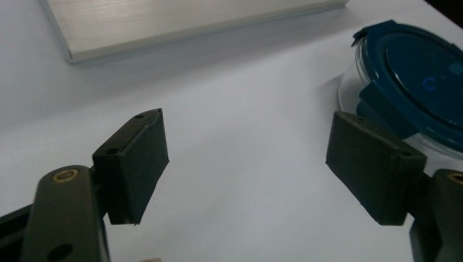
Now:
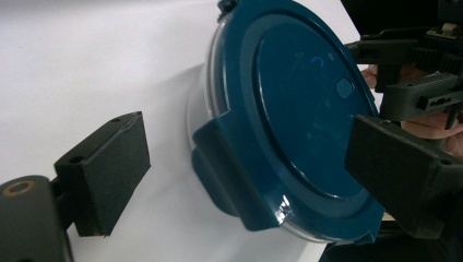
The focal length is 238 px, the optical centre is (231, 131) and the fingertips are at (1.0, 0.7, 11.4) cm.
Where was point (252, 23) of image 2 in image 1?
[378, 40]
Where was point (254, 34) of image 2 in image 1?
[381, 46]
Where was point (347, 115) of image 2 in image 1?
[462, 83]
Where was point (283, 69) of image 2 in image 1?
[406, 60]
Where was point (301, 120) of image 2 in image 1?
[426, 86]
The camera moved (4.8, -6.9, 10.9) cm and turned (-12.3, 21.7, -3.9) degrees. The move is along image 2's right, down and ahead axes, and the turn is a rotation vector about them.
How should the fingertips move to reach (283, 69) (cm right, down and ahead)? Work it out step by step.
Same point in image 1: (406, 60)
Lens distortion: small
With the camera's turn undone = (406, 60) rotated by (12.3, -21.7, 3.9) degrees = (306, 27)
Parallax in y = 27 - 69 = -42 px
Pixels from centre = 27 - 131 = -104 px
Depth = (focal length * move down - pixels from centre * move ahead) / parallax = (238 * (-6.9) - (-104) * 10.9) / (-42) = (-1642.2 - (-1133.6)) / (-42) = -508.6 / (-42) = 12.1 cm
Right of the camera = (x - centre x) * depth / focal length = (283 - 231) * 12.1 / 238 = 2.6 cm
Down from the camera = (y - centre y) * depth / focal length = (69 - 131) * 12.1 / 238 = -3.2 cm
Offset = (right, down, depth) - fingertips = (2.6, -3.2, 12.1) - (1.0, 0.7, 11.4) = (1.6, -3.9, 0.7) cm
Between the fingers? no
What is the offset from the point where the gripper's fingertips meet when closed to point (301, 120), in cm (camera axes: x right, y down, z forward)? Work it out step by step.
Same point in image 1: (426, 86)
Lens distortion: small
With the camera's turn undone = (426, 86) rotated by (12.3, -21.7, 3.9) degrees = (316, 53)
Parallax in y = 53 - 120 = -67 px
Pixels from centre = 53 - 131 = -78 px
Depth = (focal length * move down - pixels from centre * move ahead) / parallax = (238 * (-6.9) - (-78) * 10.9) / (-67) = (-1642.2 - (-850.2)) / (-67) = -792 / (-67) = 11.8 cm
Right of the camera = (x - centre x) * depth / focal length = (301 - 231) * 11.8 / 238 = 3.5 cm
Down from the camera = (y - centre y) * depth / focal length = (120 - 131) * 11.8 / 238 = -0.5 cm
Offset = (right, down, depth) - fingertips = (3.5, -0.5, 11.8) - (1.0, 0.7, 11.4) = (2.5, -1.2, 0.4) cm
Between the fingers? maybe
